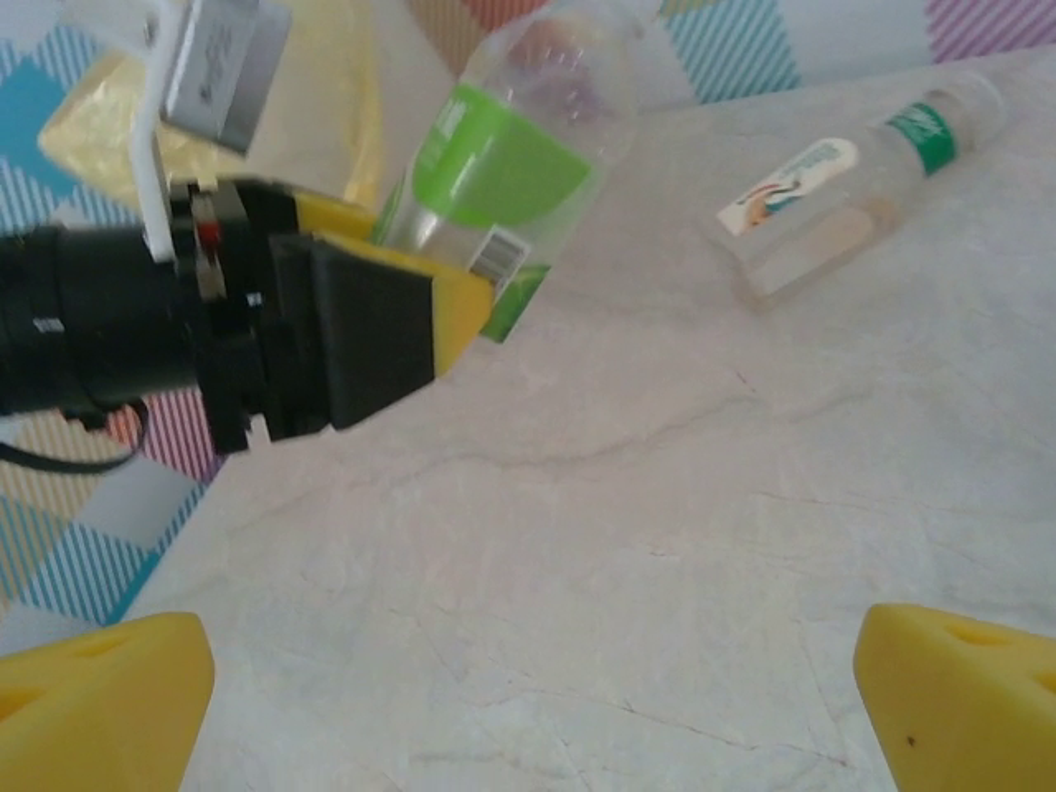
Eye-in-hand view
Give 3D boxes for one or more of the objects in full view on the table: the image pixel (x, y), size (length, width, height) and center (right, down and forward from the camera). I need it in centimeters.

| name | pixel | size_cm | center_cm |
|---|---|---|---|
| clear plastic bottle | [806, 220] | [15.9, 3.8, 5.9] | [19.0, -11.8, 37.1] |

